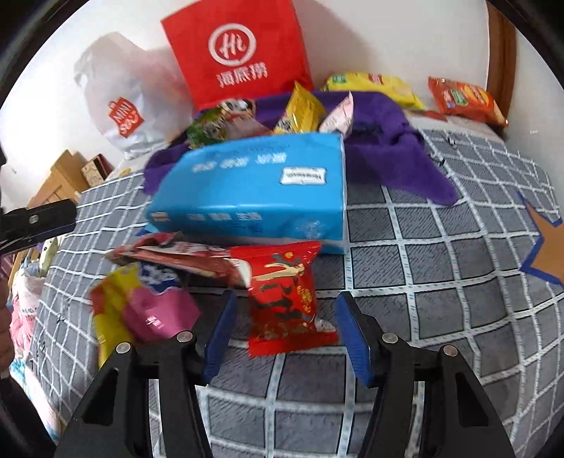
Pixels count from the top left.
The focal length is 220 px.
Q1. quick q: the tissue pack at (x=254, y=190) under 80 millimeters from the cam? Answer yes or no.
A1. No

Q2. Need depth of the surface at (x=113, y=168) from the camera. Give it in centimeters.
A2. 63.1 centimeters

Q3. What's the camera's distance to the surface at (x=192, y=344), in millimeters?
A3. 70 millimeters

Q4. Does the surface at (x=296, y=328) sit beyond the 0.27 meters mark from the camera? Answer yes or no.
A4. No

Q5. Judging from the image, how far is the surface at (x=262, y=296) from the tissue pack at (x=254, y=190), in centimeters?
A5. 6.3 centimeters

